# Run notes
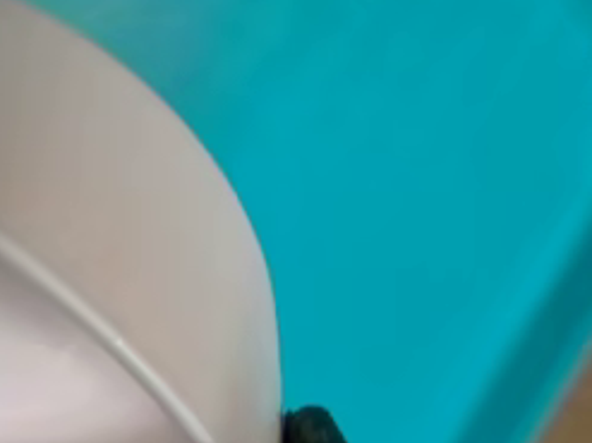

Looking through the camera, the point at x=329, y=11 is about 19.0 cm away.
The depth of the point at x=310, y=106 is 19.5 cm.
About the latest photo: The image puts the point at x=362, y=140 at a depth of 20.6 cm.
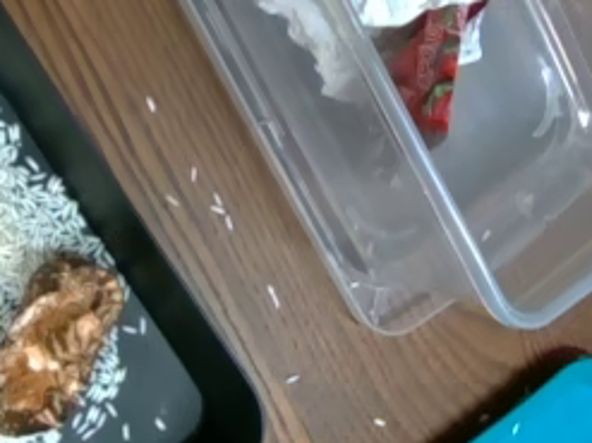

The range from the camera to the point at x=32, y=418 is 28.3 cm.
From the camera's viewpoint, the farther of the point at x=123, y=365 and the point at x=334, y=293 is the point at x=334, y=293.
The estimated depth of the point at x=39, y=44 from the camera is 30.1 cm.
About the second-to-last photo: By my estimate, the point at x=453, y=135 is 22.2 cm from the camera.
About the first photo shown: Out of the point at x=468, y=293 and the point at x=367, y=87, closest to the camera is the point at x=367, y=87.
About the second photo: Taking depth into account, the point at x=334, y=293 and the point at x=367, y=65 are 13.9 cm apart.
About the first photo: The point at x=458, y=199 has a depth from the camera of 23.0 cm.
